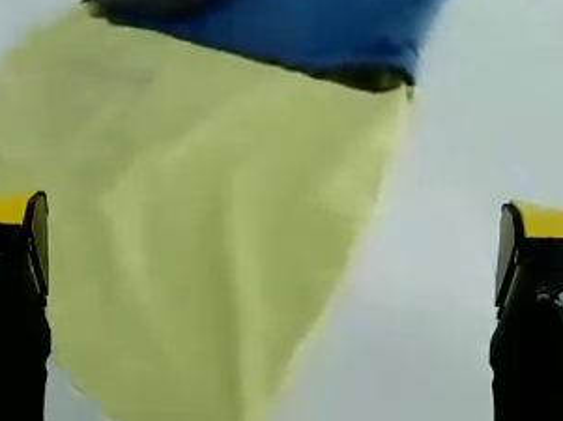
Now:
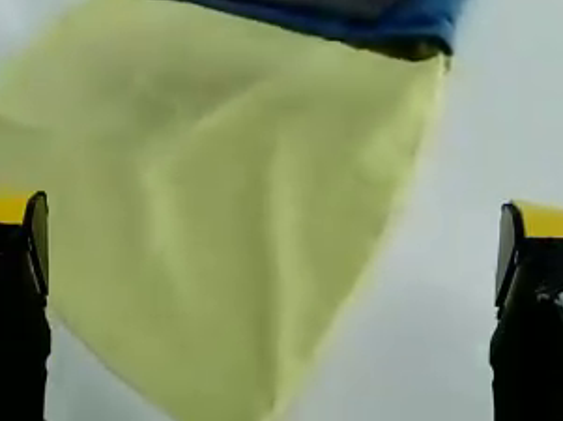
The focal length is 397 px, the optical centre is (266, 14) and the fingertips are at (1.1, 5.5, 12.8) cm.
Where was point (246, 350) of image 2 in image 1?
[213, 376]
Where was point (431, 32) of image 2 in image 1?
[393, 62]
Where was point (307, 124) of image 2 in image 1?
[267, 157]
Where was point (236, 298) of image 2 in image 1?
[201, 327]
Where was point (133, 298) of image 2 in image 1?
[103, 325]
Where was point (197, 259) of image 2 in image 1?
[161, 288]
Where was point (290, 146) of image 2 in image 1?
[250, 178]
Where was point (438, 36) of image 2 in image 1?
[401, 66]
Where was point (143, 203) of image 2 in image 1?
[107, 232]
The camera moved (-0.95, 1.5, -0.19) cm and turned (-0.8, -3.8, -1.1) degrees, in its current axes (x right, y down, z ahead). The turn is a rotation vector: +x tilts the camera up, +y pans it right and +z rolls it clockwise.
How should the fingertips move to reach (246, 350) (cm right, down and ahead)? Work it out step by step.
In image 1: (213, 376)
Lens distortion: too large to triangulate
Estimated depth ≈ 11.8 cm
Right of the camera ≈ -0.8 cm
Down from the camera ≈ 13.7 cm
Offset = (right, down, depth) - fingertips = (-0.8, 13.7, 11.8) - (1.1, 5.5, 12.8) = (-1.9, 8.2, -1.0) cm
Between the fingers? no
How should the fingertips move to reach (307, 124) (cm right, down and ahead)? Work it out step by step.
In image 1: (267, 157)
Lens distortion: too large to triangulate
Estimated depth ≈ 20.9 cm
Right of the camera ≈ 2.2 cm
Down from the camera ≈ 6.0 cm
Offset = (right, down, depth) - fingertips = (2.2, 6.0, 20.9) - (1.1, 5.5, 12.8) = (1.1, 0.5, 8.1) cm
Between the fingers? no
